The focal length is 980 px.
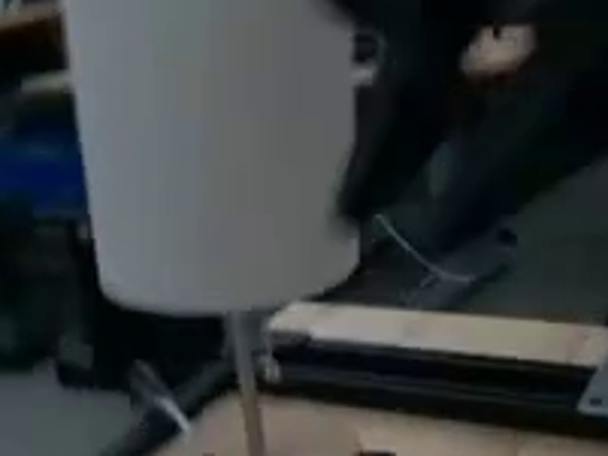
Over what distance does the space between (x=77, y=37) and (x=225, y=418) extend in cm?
32.5

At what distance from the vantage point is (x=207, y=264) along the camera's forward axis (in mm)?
521

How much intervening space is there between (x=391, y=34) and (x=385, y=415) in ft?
1.610

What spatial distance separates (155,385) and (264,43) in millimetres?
350

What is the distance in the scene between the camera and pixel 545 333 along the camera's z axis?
2.732ft

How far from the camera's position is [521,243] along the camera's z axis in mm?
3449

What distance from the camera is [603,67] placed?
26.2cm

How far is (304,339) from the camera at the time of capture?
2.799ft

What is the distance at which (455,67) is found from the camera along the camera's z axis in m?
0.308

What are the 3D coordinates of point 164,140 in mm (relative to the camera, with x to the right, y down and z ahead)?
(-72, -45, 507)

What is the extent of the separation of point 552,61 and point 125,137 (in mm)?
292

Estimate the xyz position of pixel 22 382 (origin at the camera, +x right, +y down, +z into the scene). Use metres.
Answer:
(-0.862, 0.470, 2.897)

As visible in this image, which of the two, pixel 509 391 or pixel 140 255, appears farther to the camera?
pixel 509 391

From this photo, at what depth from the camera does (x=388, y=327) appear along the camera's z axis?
0.879 m

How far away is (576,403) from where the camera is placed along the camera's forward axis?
69.8 centimetres

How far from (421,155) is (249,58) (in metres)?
0.216

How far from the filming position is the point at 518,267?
127.07 inches

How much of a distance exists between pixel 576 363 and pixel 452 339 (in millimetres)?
113

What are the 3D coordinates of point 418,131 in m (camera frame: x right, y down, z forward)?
(0.033, -0.028, 0.300)
